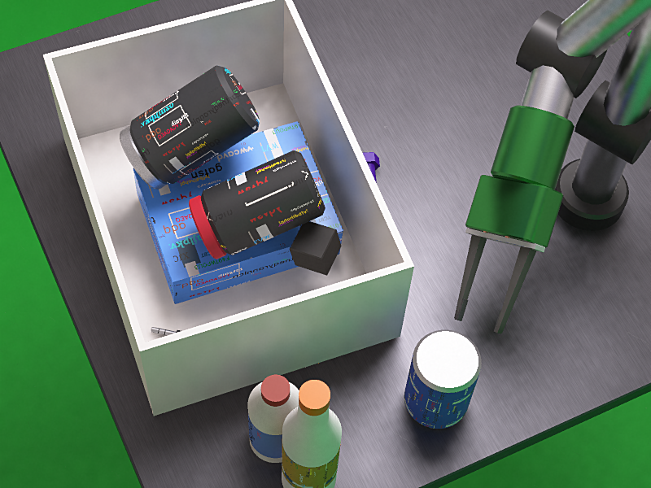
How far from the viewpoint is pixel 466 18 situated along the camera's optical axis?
172.8 centimetres

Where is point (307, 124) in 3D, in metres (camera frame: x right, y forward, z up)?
(-0.023, 1.593, 0.150)

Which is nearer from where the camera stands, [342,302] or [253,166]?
[342,302]

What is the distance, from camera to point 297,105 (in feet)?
5.298

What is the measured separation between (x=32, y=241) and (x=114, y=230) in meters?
1.127

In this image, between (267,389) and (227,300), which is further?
(227,300)

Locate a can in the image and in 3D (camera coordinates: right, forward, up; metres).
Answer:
(442, 378), at (0.124, 1.336, -0.142)

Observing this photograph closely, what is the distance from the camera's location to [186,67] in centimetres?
155.9

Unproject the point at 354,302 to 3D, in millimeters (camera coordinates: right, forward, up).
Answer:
(31, 1359, -63)

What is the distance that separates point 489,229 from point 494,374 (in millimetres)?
190

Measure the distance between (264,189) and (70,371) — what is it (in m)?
1.209

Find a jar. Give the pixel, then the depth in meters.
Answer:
[256,205], 1.379 meters

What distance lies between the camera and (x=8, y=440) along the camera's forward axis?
2391 millimetres

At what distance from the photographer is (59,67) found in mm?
1474

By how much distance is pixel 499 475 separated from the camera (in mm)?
2390

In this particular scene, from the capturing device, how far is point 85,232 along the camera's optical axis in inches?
60.53

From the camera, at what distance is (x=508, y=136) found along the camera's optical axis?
1.361 metres

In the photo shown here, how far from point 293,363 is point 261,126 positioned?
0.344m

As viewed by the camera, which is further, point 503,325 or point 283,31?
point 283,31
